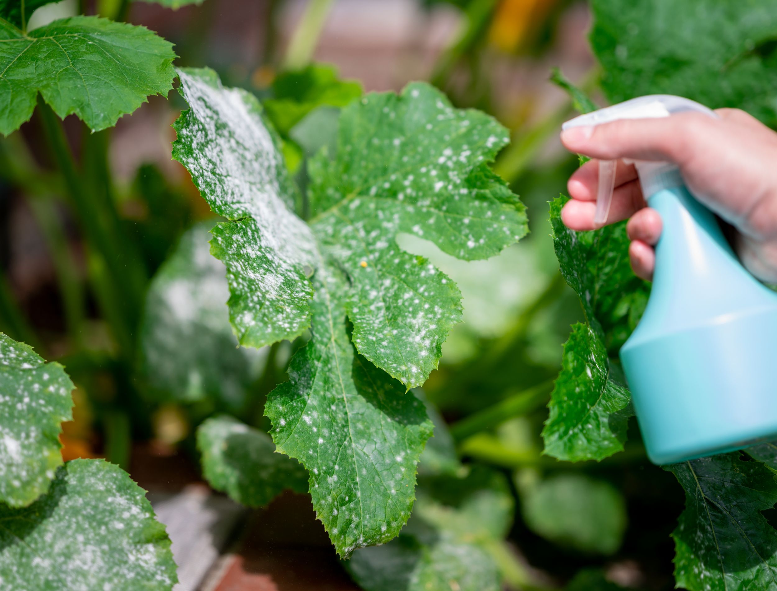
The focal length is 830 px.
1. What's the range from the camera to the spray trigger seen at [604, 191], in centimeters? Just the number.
40.4
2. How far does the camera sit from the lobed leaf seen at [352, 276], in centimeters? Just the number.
46.9
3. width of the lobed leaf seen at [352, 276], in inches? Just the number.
6.2
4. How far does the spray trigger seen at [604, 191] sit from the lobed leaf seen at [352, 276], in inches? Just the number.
5.8
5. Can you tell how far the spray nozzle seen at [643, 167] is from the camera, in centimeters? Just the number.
37.9
